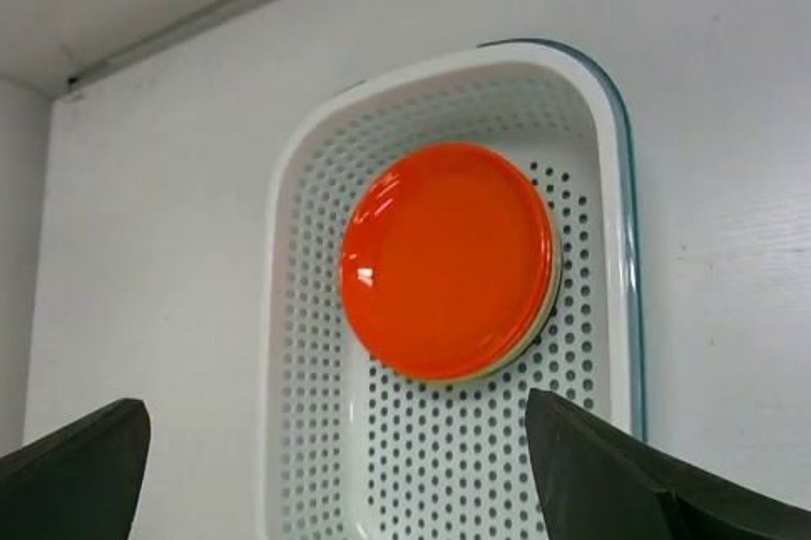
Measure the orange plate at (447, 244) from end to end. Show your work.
Physical size ≈ 15.0 cm
Edge pixels: (391, 365), (502, 157)
Apparent size = √((502 − 391)² + (365 − 157)²) = 236 px
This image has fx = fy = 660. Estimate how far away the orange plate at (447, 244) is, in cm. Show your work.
Depth = focal length × physical size ÷ apparent size = 660 × 15.0 ÷ 236 = 41.9 cm
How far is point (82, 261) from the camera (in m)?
0.745
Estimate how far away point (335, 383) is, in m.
0.496
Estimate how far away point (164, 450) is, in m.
0.628
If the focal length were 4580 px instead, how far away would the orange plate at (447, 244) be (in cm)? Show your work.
Depth = focal length × physical size ÷ apparent size = 4580 × 15.0 ÷ 236 = 291.1 cm
